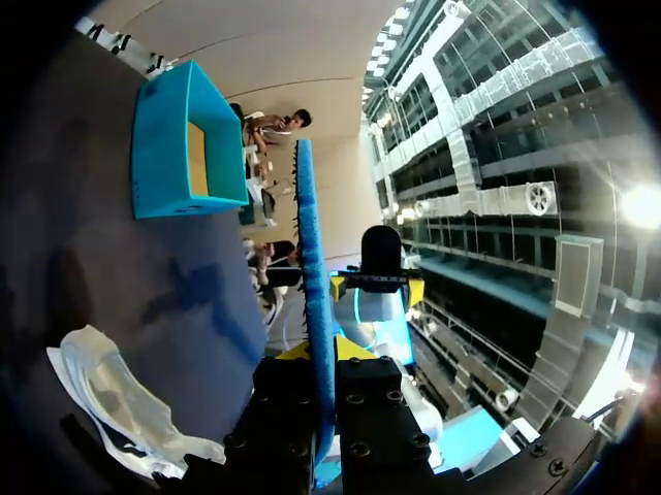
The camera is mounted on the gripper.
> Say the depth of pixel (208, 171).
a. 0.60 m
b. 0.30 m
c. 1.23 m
a. 0.60 m
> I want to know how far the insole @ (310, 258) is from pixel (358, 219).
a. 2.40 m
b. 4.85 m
a. 2.40 m
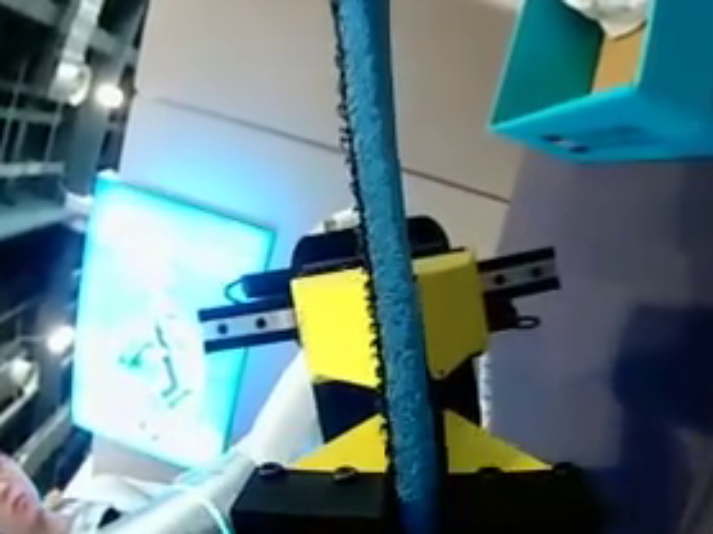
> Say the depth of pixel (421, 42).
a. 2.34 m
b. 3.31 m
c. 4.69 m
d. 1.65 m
d. 1.65 m
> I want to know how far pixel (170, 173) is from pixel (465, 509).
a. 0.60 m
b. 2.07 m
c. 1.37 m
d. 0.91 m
b. 2.07 m
